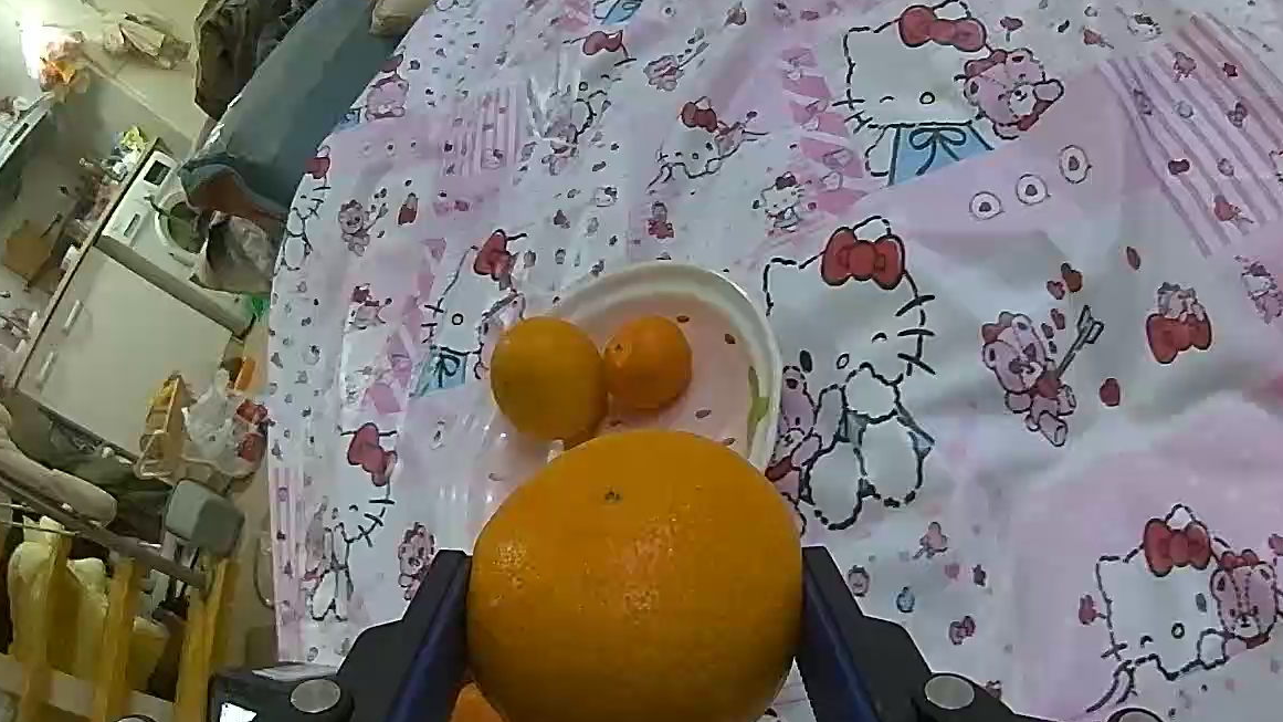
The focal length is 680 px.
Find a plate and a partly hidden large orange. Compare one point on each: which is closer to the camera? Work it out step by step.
Plate: at (728, 399), depth ≈ 30.3 cm
Partly hidden large orange: at (637, 579), depth ≈ 9.8 cm
Comparison: 9.8 < 30.3
Closer to the camera: partly hidden large orange
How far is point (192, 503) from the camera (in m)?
1.715
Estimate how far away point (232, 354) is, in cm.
240.7
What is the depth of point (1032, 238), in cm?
22.9
